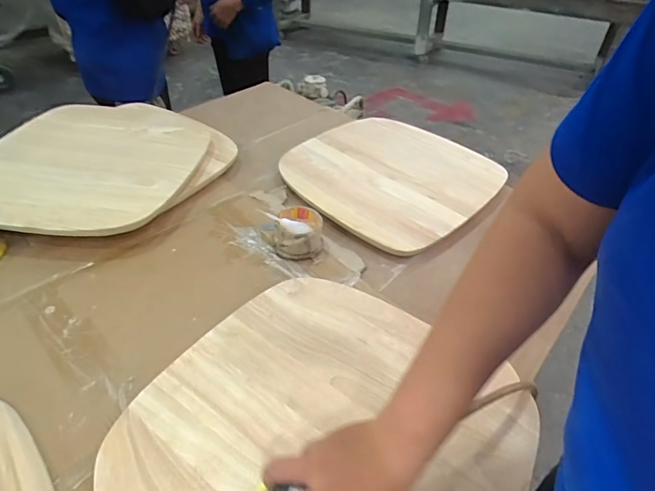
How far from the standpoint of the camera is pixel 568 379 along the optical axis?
53.00 inches

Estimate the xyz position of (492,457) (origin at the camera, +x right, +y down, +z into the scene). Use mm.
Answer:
(189, 244, 484)

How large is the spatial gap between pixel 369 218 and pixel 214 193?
0.314 m

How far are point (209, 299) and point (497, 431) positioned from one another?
44.0cm

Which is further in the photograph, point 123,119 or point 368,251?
point 123,119

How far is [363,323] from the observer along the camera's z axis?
2.008ft

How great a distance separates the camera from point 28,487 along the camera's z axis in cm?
43.2

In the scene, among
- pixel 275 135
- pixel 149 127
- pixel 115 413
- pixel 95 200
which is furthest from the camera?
pixel 275 135

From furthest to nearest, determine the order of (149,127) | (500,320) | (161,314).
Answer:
(149,127) > (161,314) > (500,320)

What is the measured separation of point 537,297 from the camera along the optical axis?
0.341 metres

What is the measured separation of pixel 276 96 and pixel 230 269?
65.3 centimetres

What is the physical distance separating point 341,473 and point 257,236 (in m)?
0.493

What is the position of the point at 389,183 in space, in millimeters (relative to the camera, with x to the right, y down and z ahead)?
(133, -133, 909)

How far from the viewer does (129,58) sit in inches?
50.92

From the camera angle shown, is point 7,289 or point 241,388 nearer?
point 241,388

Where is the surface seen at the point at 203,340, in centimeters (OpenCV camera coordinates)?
(-16.8, 12.9, 57.1)

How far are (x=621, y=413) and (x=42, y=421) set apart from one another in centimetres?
59.0

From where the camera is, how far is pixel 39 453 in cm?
48.0

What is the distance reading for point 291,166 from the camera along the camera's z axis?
90.5 cm

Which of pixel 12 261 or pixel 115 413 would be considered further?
pixel 12 261

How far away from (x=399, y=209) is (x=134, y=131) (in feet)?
2.004

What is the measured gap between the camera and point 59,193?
743 millimetres

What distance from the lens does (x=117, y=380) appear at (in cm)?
55.2
